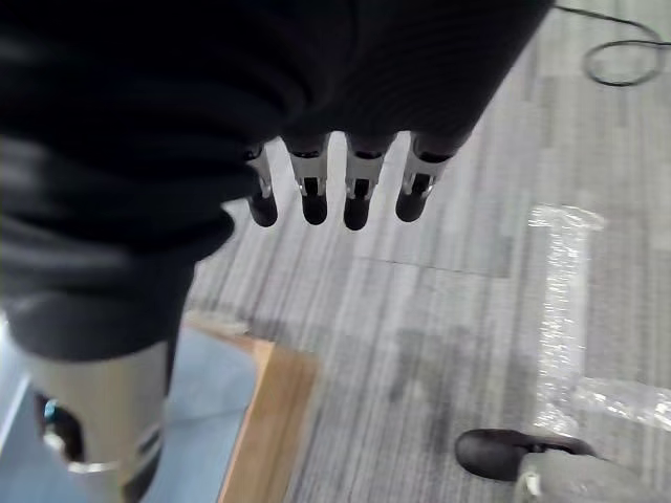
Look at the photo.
The camera is separated from point x=414, y=104 by 0.08 m.
distance from point x=409, y=259 to point x=414, y=104 is roughly 0.60 m
Seen from the camera, point x=409, y=259 lies at a depth of 0.66 m.
